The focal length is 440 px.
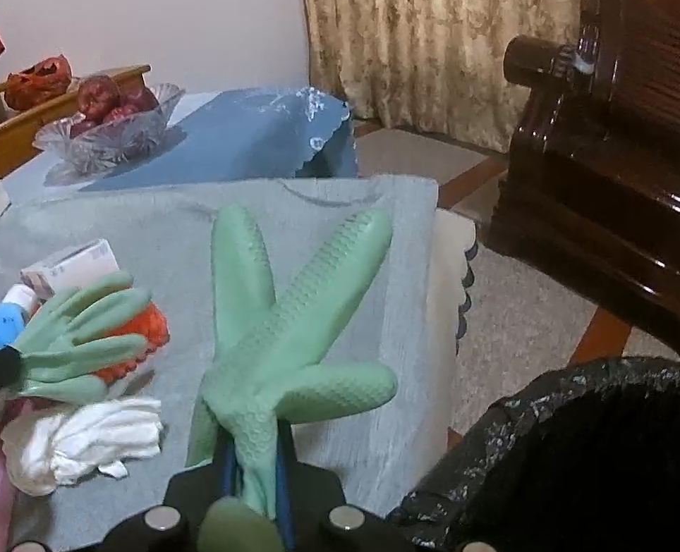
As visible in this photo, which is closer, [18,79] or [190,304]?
[190,304]

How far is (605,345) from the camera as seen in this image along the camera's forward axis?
931mm

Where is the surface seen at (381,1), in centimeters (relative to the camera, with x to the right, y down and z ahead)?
(27.3, -137.1, 184.5)

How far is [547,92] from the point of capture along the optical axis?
0.998 m

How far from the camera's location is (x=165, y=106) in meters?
0.584

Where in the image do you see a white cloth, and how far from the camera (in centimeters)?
(88, 440), 18.7 centimeters

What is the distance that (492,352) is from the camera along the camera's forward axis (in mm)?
940

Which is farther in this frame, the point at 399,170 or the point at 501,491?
the point at 399,170

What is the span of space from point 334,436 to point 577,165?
1021 mm

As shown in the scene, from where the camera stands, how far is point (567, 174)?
97.7 cm

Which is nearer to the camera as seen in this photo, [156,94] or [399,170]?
[156,94]

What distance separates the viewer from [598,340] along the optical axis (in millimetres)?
947

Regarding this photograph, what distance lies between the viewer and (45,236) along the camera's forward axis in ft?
1.426

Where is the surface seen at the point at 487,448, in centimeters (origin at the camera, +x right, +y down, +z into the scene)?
(7.1, 7.6, 18.2)

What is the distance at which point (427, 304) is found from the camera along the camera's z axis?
0.930 ft

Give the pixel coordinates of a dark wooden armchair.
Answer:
[659,150]

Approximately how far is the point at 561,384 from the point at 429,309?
104 millimetres

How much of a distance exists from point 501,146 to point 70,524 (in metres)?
2.096

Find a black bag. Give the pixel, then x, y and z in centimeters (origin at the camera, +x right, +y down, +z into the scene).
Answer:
(604, 469), at (18.7, 11.9, 23.2)

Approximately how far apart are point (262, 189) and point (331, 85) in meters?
2.161
